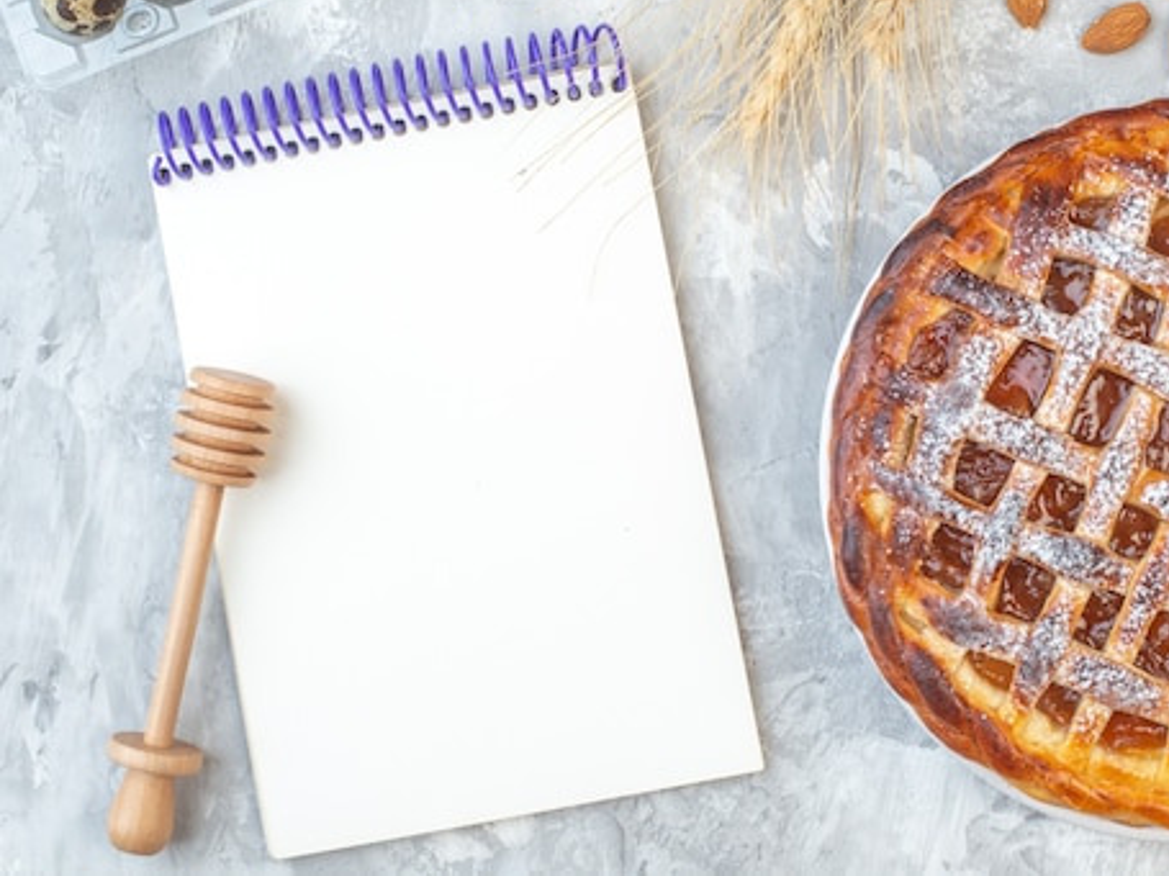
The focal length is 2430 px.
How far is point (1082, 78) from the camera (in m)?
0.77
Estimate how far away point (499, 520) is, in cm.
75.8
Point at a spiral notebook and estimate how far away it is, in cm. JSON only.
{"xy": [453, 443], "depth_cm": 75.9}
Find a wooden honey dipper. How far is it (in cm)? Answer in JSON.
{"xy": [214, 466], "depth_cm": 73.3}
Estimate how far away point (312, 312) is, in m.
0.76
